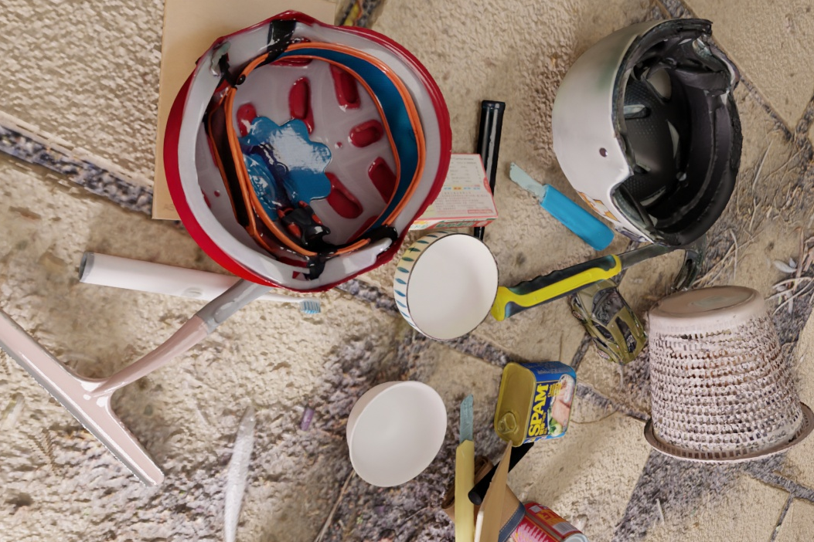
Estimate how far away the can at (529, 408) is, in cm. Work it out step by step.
Edges: (534, 362), (534, 441)
Real size across the line of sight ≈ 10.1 cm
Size in the image = 441 − 362 = 79 px
Focal length ≈ 710 px
Distance from the camera = focal length × real size ÷ size in the image = 710 × 10.1 ÷ 79 = 90.8 cm
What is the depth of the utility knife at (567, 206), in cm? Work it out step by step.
Edges: (510, 166), (609, 244)
Real size across the line of sight ≈ 15.5 cm
Size in the image = √((609 − 510)² + (244 − 166)²) = 126 px
Distance from the camera = focal length × real size ÷ size in the image = 710 × 15.5 ÷ 126 = 87.3 cm
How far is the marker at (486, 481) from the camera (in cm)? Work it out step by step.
Edges: (529, 442), (473, 504)
Real size across the line of sight ≈ 10.5 cm
Size in the image = √((529 − 473)² + (504 − 442)²) = 84 px
Distance from the camera = focal length × real size ÷ size in the image = 710 × 10.5 ÷ 84 = 88.8 cm
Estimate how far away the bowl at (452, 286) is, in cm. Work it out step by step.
Edges: (445, 232), (445, 340)
Real size across the line of sight ≈ 11.6 cm
Size in the image = 340 − 232 = 108 px
Distance from the camera = focal length × real size ÷ size in the image = 710 × 11.6 ÷ 108 = 76.3 cm
